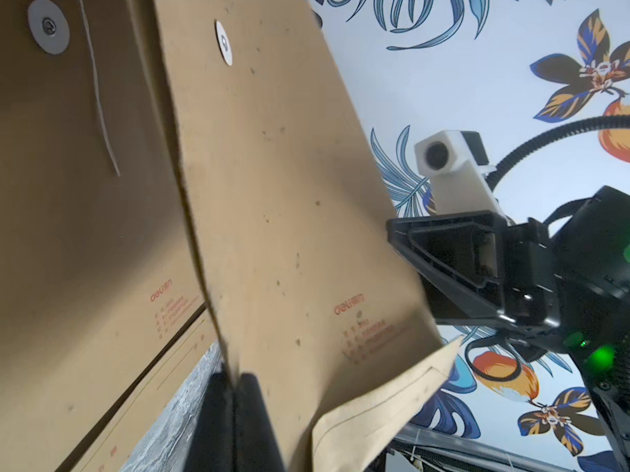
| farther target (the spot at (7, 465), the spot at (477, 280)) | the spot at (477, 280) |
| the spot at (570, 127) camera range | 52.3 cm |
| farther one between the spot at (557, 315) and the spot at (45, 431) | the spot at (557, 315) |
| the spot at (437, 339) observed depth | 24.0 cm |
| the spot at (346, 41) camera depth | 53.2 cm |
| 3D distance between the spot at (570, 127) and the spot at (477, 280) | 38.9 cm |
